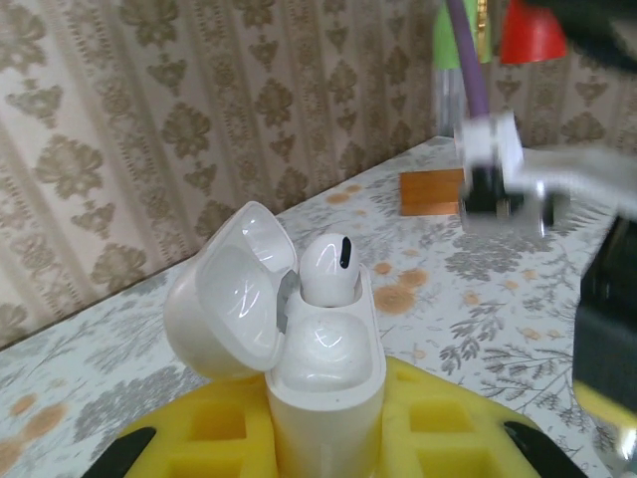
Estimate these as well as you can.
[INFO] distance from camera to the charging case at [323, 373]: 0.062 m.
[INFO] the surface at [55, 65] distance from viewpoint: 0.394 m.
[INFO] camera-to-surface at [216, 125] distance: 0.525 m.
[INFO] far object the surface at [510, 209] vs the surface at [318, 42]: The surface at [318, 42].
